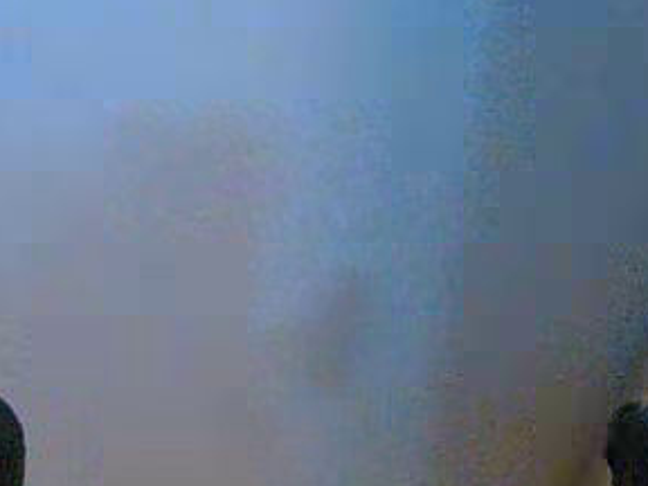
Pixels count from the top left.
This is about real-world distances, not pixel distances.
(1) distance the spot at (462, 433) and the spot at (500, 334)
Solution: Roughly 5.0 centimetres in a straight line.
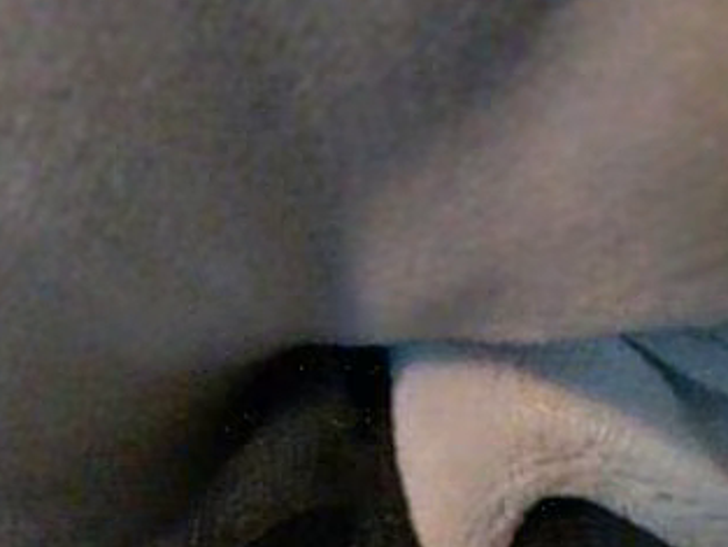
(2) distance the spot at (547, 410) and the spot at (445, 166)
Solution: Roughly 2.2 centimetres in a straight line.
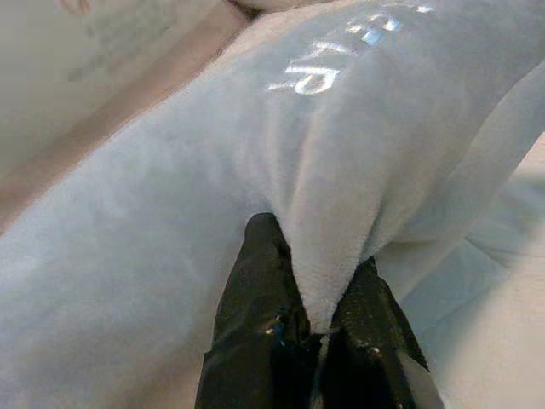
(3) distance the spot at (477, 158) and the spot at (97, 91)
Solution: Roughly 61.5 centimetres in a straight line.
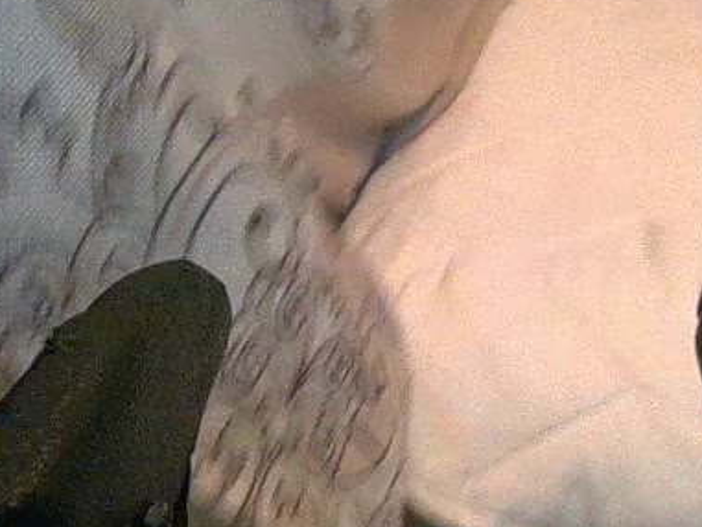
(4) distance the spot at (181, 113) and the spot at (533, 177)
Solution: Roughly 27.8 centimetres in a straight line.
